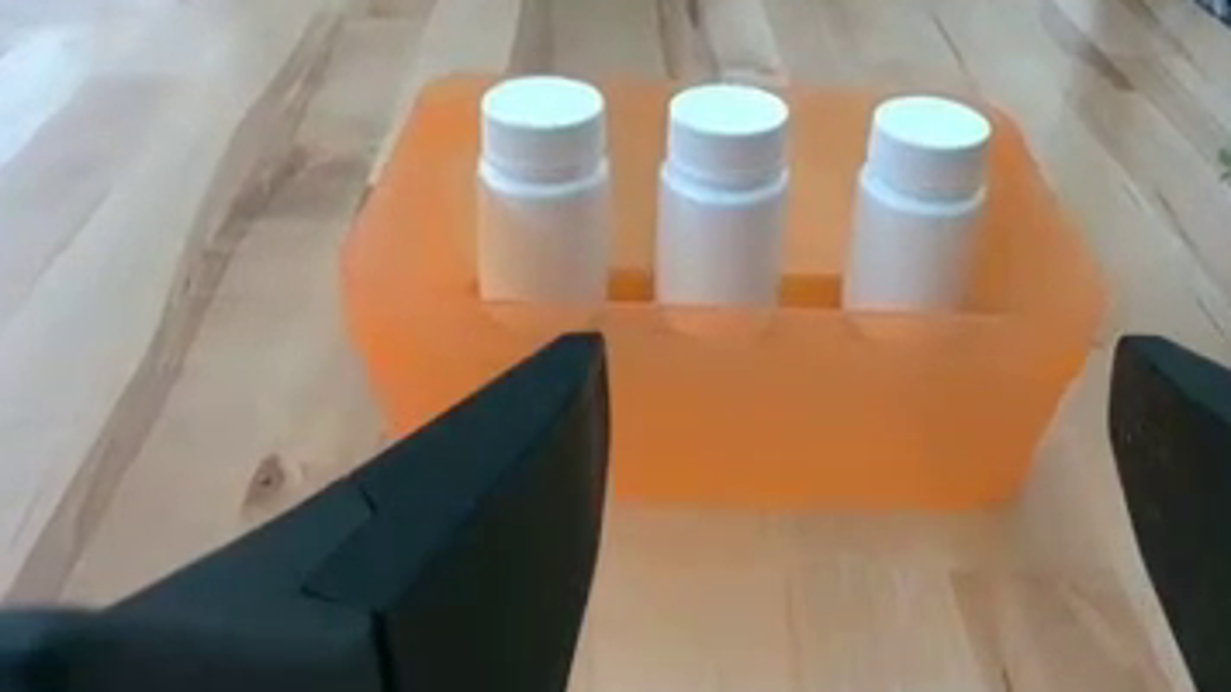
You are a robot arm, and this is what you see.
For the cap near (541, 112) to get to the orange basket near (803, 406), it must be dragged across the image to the right.
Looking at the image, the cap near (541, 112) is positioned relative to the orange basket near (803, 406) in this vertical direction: up.
